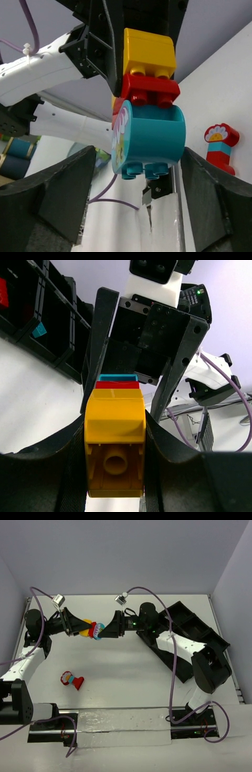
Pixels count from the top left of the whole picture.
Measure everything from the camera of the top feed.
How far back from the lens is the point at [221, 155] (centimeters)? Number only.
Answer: 37.7
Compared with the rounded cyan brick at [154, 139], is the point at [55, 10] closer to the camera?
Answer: No
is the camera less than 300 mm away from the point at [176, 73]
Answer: No
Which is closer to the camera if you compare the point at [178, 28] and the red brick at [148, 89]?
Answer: red brick at [148, 89]
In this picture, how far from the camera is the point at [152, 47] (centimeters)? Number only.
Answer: 13.0
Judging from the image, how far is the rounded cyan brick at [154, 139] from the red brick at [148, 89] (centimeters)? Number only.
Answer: 3.0
